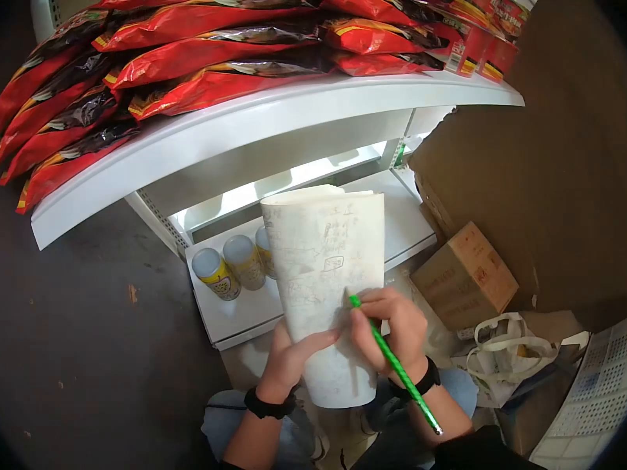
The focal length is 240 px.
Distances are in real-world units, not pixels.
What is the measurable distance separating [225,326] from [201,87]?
0.629m

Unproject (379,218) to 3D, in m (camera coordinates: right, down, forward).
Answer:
(0.060, -0.015, 0.212)

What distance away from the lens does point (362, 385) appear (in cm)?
27.3

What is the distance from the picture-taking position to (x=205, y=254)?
1.729ft

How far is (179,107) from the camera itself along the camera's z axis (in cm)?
15.3

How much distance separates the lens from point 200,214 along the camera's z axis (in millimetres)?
828

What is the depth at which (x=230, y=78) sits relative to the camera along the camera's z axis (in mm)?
158

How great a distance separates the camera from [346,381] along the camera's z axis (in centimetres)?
26.2

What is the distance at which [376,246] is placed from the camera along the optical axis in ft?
0.729

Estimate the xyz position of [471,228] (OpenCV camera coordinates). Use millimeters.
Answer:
(484, -19, 620)

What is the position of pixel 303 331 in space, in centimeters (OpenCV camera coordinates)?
(-1.0, 9.8, 22.9)

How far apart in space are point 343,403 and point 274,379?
0.127 m

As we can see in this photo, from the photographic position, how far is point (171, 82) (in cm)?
16.3

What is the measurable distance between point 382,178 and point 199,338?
2.815ft

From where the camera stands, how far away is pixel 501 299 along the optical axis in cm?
52.4
